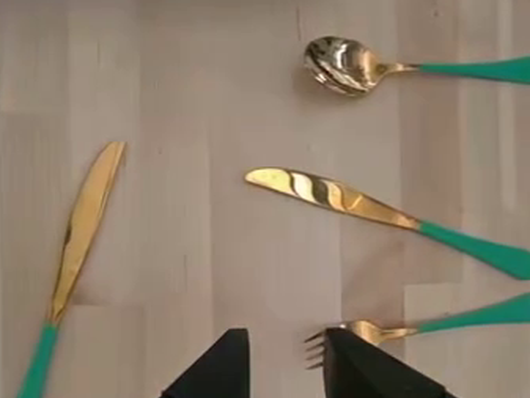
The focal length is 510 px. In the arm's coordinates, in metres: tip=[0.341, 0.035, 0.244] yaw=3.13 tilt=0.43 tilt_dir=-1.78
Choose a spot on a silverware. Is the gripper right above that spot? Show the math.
Silverware: at (378, 208)
Spot straight below the gripper: (223, 320)
Error right in the picture ≈ 0.112 m
Error up in the picture ≈ 0.080 m
Picture right, in the arm's axes = (cos(yaw), sin(yaw)) = (cos(3.13), sin(3.13)) = (-1.000, 0.012)
Picture up, in the arm's axes = (-sin(yaw), cos(yaw)) = (-0.012, -1.000)
Move = error right · picture right + error up · picture up = 0.112 · (-1.000, 0.012) + 0.080 · (-0.012, -1.000) = (-0.113, -0.079) m
Goal = tip + move = (0.341, 0.035) + (-0.113, -0.079) = (0.228, -0.044) m
Distance to move = √((-0.113)² + (-0.079)²) = 0.138 m
Lined up (within 0.02 m)? 0.138 ≥ 0.02, so no
